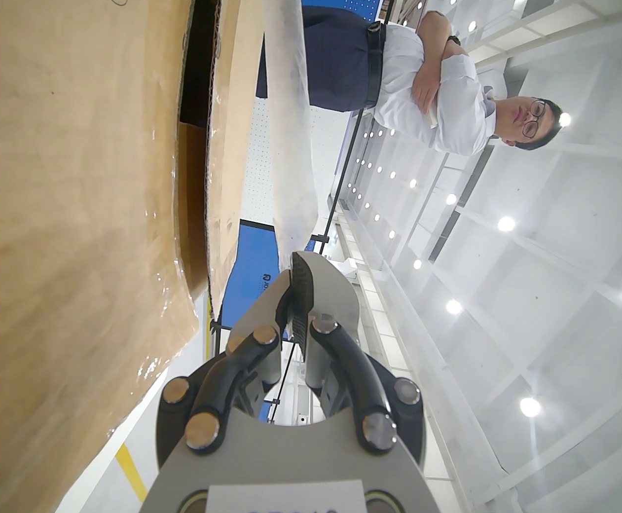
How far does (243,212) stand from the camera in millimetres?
2449

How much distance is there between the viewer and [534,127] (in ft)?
2.390

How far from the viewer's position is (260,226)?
8.187 ft

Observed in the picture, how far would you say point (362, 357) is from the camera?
73 millimetres

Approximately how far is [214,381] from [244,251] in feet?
8.705

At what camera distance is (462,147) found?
0.793 metres

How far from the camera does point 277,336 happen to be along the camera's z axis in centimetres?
8.2

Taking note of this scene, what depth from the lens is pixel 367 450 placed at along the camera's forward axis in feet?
0.171

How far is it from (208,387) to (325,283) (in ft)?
0.180

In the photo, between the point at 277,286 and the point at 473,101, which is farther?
the point at 473,101

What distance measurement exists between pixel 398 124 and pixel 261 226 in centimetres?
188.8

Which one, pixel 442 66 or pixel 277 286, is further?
pixel 442 66

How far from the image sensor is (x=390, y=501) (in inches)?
1.78

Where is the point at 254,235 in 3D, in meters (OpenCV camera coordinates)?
(-0.625, -0.194, 2.535)

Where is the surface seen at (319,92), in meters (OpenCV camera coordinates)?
(0.025, -0.536, 0.772)

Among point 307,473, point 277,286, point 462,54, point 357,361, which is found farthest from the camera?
point 462,54

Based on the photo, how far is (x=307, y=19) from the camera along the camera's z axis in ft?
2.241

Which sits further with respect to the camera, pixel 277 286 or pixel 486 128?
pixel 486 128

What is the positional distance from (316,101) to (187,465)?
952 millimetres

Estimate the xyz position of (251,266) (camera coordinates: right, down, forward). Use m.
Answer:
(-0.689, 0.147, 2.685)

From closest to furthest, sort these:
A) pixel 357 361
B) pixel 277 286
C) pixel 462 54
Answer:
pixel 357 361, pixel 277 286, pixel 462 54

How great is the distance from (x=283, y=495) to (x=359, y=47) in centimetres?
95.3

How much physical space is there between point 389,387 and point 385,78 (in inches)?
35.99
